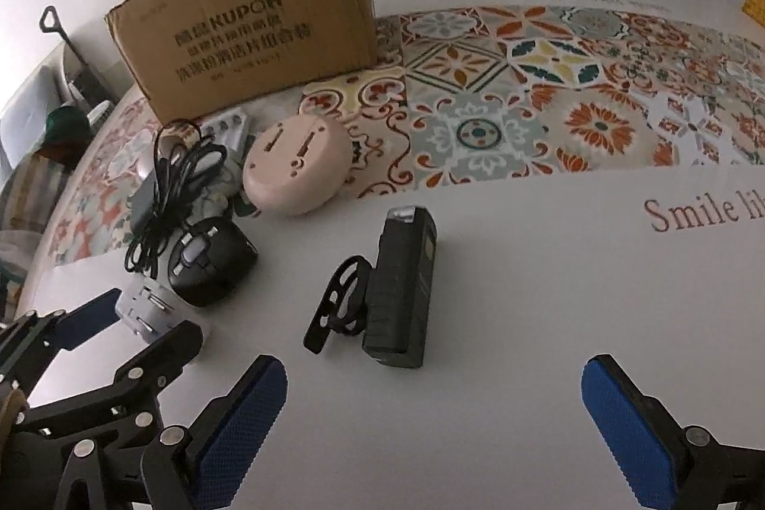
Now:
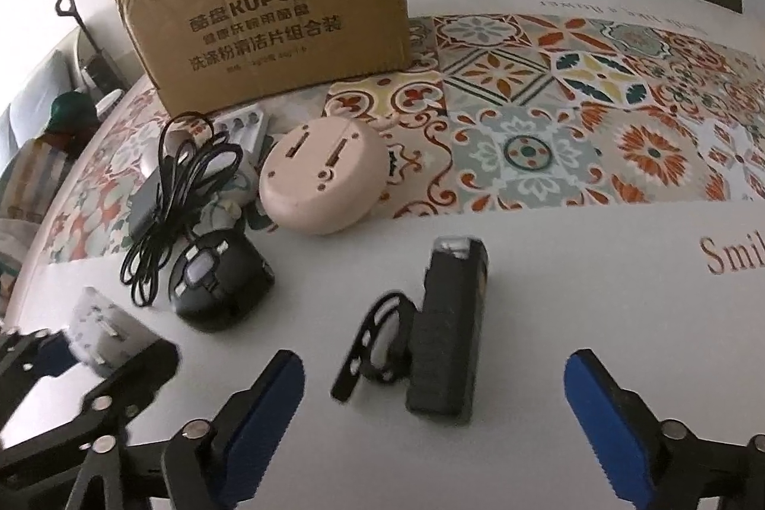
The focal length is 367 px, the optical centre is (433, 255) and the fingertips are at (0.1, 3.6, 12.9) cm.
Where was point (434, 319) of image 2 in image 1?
[385, 274]
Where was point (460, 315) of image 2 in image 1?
[407, 269]
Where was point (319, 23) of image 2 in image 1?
[290, 31]
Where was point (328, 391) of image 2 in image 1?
[301, 342]
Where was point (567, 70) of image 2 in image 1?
[522, 57]
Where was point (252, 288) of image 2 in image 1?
[239, 263]
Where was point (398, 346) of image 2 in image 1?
[356, 299]
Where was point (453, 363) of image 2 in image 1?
[401, 309]
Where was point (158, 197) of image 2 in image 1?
[155, 194]
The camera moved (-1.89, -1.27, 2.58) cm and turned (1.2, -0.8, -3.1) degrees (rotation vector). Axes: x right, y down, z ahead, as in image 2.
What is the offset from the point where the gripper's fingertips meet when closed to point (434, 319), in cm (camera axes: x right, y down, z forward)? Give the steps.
Match in image 1: (385, 274)
Lens distortion: small
Corrected for the turn = (385, 274) rotated by (-1.2, 0.8, 3.1) degrees = (389, 279)
Shift in x = 389 - 434 = -45 px
Pixels from centre = 389 - 433 = -44 px
Depth = (focal length × move right - pixels from centre × move ahead) / shift = (367 × (-1.89) - (-44) × 2.58) / (-45) = (-693.63 - (-113.52)) / (-45) = -580.11 / (-45) = 12.9 cm
Right of the camera = (x - centre x) × depth / focal length = (434 - 433) × 12.9 / 367 = 0.0 cm
Down from the camera = (y - centre y) × depth / focal length = (319 - 255) × 12.9 / 367 = 2.2 cm
Offset = (right, down, depth) - fingertips = (0.0, 2.2, 12.9) - (0.1, 3.6, 12.9) = (-0.1, -1.4, 0.0) cm
Would closing now pinch that exact spot? maybe
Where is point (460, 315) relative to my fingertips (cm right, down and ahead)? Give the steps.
Match in image 1: (407, 269)
Lens distortion: small
Corrected for the turn = (407, 269) rotated by (-1.2, 0.8, 3.1) degrees = (411, 275)
Shift in x = 411 - 460 = -49 px
Pixels from centre = 411 - 433 = -22 px
Depth = (focal length × move right - pixels from centre × move ahead) / shift = (367 × (-1.89) - (-22) × 2.58) / (-49) = (-693.63 - (-56.76)) / (-49) = -636.87 / (-49) = 13.0 cm
Right of the camera = (x - centre x) × depth / focal length = (460 - 433) × 13.0 / 367 = 1.0 cm
Down from the camera = (y - centre y) × depth / focal length = (315 - 255) × 13.0 / 367 = 2.1 cm
Offset = (right, down, depth) - fingertips = (1.0, 2.1, 13.0) - (0.1, 3.6, 12.9) = (0.9, -1.5, 0.1) cm
Would closing now pinch that exact spot? maybe
